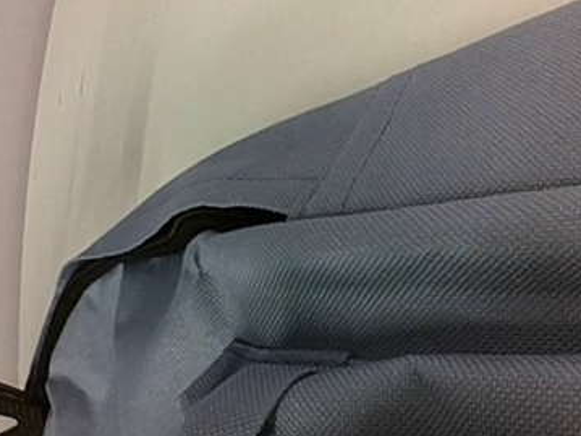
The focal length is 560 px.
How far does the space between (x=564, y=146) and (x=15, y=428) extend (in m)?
0.268

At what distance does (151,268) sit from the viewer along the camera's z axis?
7.44 inches

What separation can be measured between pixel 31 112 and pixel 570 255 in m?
0.641

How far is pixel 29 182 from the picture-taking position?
0.592 metres

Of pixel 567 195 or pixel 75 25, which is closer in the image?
pixel 567 195

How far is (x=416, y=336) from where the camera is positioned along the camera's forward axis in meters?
0.106

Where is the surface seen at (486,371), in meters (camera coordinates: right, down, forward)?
(0.033, 0.025, 0.087)

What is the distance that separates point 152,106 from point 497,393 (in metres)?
0.316

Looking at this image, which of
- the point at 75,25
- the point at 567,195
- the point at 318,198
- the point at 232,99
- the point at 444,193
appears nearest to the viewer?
the point at 567,195

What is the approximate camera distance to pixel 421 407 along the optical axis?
0.091 metres

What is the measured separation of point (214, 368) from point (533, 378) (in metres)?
0.085

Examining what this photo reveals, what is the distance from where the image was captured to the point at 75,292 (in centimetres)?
22.1

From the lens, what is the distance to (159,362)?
0.528 feet

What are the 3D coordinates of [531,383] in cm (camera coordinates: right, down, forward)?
(3.9, 2.6, 8.1)

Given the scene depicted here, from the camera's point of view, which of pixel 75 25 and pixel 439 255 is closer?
pixel 439 255

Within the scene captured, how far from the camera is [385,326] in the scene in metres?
0.109

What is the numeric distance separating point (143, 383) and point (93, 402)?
0.070 meters

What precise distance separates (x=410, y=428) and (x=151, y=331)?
0.361 feet

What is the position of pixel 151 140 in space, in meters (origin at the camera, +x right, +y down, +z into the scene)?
(-0.090, -0.051, 0.352)

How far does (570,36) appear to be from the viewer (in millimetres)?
102

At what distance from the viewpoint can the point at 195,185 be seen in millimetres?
176

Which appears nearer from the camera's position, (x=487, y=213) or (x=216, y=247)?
(x=487, y=213)

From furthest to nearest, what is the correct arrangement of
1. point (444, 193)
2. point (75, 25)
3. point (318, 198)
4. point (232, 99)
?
1. point (75, 25)
2. point (232, 99)
3. point (318, 198)
4. point (444, 193)
